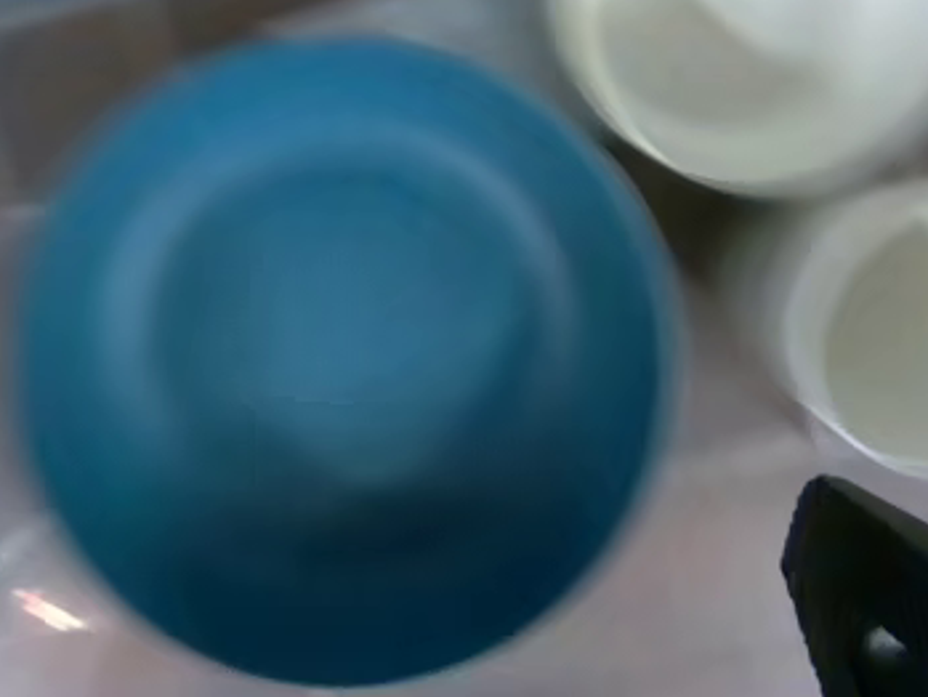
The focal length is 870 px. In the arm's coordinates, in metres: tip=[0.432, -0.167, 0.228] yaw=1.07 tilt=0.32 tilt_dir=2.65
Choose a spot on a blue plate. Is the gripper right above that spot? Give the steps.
Blue plate: pixel (347, 331)
Going straight down, the gripper lands at: (387, 240)
Gap right in the picture ≈ -0.014 m
Gap up in the picture ≈ -0.033 m
Picture right, in the arm's axes = (cos(yaw), sin(yaw)) = (cos(1.07), sin(1.07)) = (0.480, 0.877)
Picture up, in the arm's axes = (-sin(yaw), cos(yaw)) = (-0.877, 0.480)
Move = gap right × picture right + gap up × picture up = -0.014 × (0.480, 0.877) + (-0.033) × (-0.877, 0.480) = (0.022, -0.028) m
Target = tip + move = (0.432, -0.167) + (0.022, -0.028) = (0.454, -0.195) m
Length of the move = √(0.022² + (-0.028)²) = 0.036 m
Lined up (within 0.02 m)? 0.036 ≥ 0.02, so no
